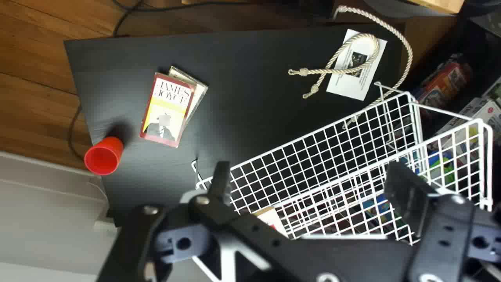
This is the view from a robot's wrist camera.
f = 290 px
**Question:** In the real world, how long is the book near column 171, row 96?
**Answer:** roughly 18.1 cm

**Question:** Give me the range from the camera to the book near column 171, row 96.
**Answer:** roughly 74.9 cm

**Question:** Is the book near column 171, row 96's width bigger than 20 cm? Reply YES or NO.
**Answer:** NO

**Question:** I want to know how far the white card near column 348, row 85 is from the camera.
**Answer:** roughly 84.1 cm

